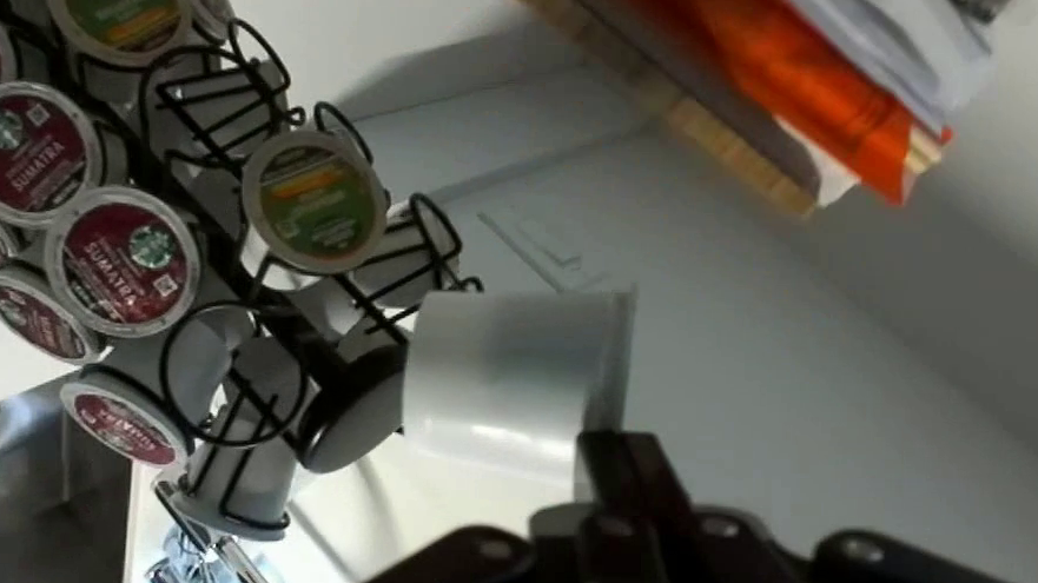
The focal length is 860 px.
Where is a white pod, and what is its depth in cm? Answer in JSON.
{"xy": [510, 375], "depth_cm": 17.5}
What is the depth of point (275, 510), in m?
0.355
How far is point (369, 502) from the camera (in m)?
0.898
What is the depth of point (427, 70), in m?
0.862
